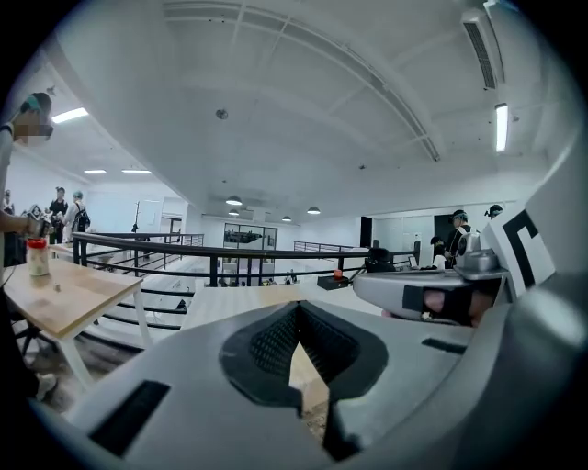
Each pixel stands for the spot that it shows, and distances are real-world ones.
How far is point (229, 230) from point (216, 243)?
966 mm

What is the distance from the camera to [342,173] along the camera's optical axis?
4614mm

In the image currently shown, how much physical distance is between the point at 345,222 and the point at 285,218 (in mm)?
3262

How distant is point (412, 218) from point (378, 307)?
5816 millimetres

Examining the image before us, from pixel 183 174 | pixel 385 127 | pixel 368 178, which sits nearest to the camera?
pixel 385 127

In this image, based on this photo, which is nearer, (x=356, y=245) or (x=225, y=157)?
(x=225, y=157)

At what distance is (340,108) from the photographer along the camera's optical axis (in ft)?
7.030

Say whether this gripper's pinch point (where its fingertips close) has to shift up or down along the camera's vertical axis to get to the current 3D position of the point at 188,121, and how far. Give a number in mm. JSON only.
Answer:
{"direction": "up", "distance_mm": 2400}

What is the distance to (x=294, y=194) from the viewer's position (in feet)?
20.733

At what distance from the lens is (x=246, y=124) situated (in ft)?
8.365

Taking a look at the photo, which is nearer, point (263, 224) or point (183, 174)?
point (183, 174)

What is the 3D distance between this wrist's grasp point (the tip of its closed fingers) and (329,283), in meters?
1.075

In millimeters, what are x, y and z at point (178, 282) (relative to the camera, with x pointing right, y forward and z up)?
(-3565, 3333, -1482)

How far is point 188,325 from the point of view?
16.83 inches

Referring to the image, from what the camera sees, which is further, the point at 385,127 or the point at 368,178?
the point at 368,178

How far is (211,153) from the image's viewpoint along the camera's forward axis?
131.42 inches

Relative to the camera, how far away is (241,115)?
2.276 metres

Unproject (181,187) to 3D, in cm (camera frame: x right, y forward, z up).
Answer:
(-324.0, 315.0, 128.3)

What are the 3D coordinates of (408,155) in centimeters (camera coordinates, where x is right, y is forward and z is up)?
(318.2, 304.8, 223.0)

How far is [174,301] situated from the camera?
319.5 centimetres

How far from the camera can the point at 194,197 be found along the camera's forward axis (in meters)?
4.495

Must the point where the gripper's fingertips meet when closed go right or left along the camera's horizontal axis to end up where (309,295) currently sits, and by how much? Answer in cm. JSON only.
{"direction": "right", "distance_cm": 7.9}

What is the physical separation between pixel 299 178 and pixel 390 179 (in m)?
3.155

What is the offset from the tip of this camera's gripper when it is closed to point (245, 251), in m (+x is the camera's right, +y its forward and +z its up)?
(-0.469, 1.096, -0.115)

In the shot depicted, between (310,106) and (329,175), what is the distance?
2.812 m

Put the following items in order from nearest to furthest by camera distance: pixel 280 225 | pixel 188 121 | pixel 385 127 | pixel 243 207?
1. pixel 188 121
2. pixel 385 127
3. pixel 243 207
4. pixel 280 225

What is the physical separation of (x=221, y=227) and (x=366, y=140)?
24.072 ft
